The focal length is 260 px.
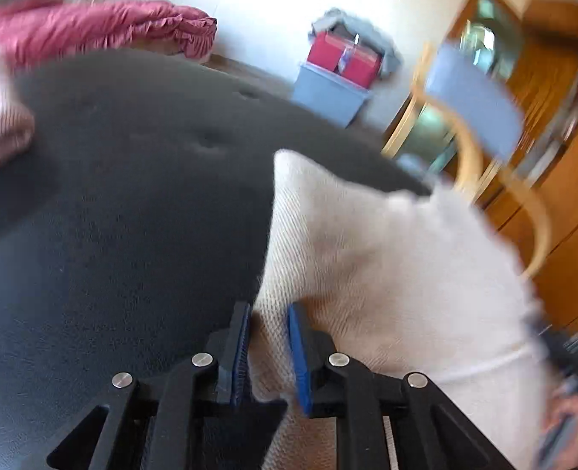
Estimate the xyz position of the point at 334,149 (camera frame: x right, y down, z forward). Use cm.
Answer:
(5.8, -10.6, 31.3)

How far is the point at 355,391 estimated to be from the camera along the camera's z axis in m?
0.062

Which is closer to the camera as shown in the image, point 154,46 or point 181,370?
point 181,370

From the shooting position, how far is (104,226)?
0.129m

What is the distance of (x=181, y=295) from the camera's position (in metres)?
0.126

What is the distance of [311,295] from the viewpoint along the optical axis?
140mm

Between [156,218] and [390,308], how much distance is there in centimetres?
16.6

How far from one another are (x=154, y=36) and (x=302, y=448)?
134.4 cm

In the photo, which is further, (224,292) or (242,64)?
(242,64)

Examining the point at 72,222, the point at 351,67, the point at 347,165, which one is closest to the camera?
the point at 72,222

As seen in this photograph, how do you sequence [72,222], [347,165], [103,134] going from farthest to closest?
1. [347,165]
2. [103,134]
3. [72,222]

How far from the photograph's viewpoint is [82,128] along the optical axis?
6.61 inches

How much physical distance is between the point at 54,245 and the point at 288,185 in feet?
0.524

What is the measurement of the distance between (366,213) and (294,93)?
1.920 m

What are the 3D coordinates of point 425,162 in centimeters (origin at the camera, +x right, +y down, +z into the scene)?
(169.4, -89.0, 283.2)

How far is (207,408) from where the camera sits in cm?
6.1

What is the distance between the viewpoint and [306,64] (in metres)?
1.623

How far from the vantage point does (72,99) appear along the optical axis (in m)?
0.187

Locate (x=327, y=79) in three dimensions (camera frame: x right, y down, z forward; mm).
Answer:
(300, -1133, 1661)

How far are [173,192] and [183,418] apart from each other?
0.496 ft

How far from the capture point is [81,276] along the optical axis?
105 mm

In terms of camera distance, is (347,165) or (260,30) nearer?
(347,165)

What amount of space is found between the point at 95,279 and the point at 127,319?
0.096 feet
